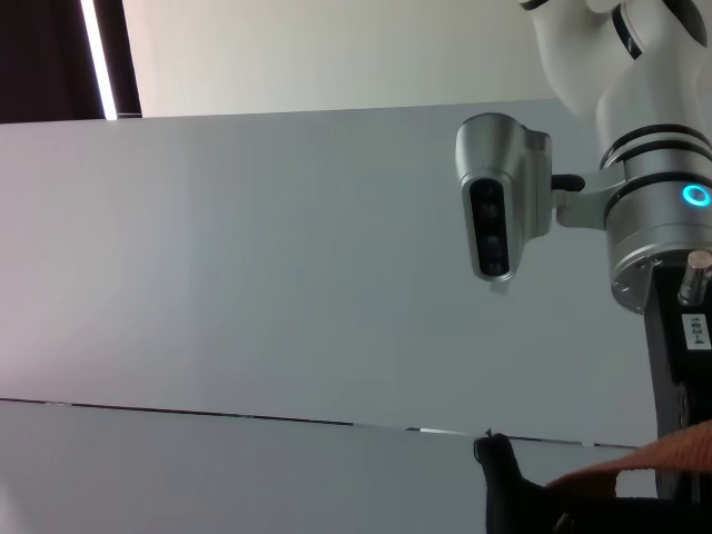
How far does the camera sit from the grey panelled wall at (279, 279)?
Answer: Approx. 75.6 centimetres.
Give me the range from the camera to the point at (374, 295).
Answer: Approx. 73.5 centimetres.
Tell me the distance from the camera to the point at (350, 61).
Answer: Approx. 188.5 centimetres.
